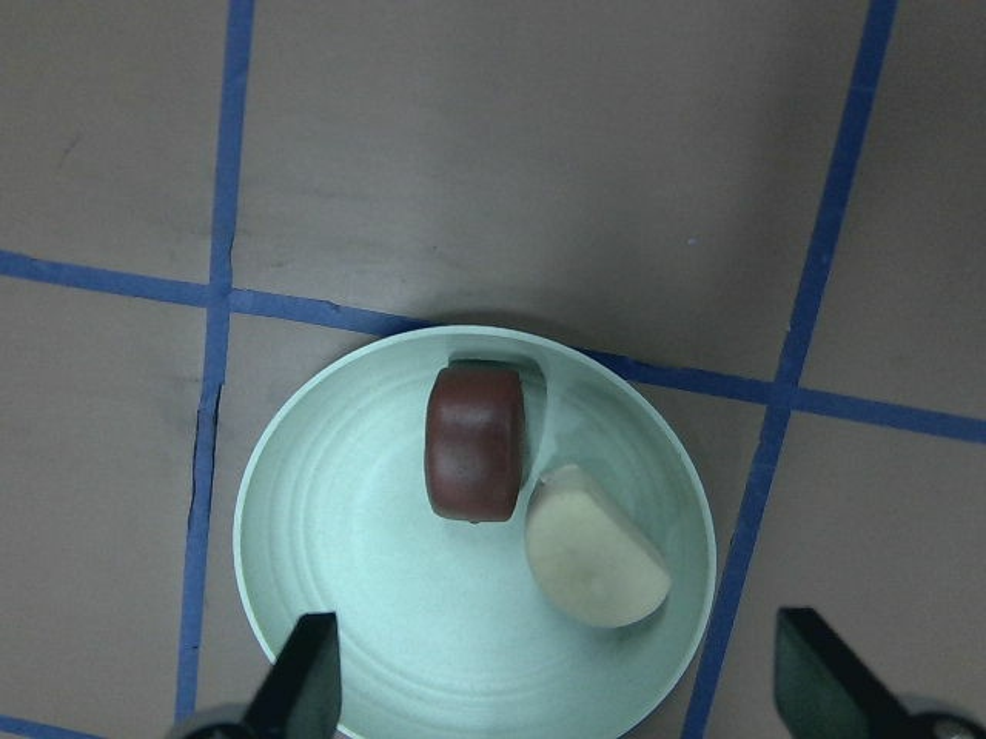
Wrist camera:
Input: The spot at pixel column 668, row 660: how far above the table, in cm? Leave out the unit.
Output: 2.2
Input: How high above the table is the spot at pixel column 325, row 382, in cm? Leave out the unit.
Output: 2.4
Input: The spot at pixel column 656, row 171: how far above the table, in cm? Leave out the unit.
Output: 0.0
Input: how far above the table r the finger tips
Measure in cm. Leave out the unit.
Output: 14.9
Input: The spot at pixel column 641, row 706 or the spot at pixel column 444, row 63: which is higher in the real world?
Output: spot at pixel column 641, row 706
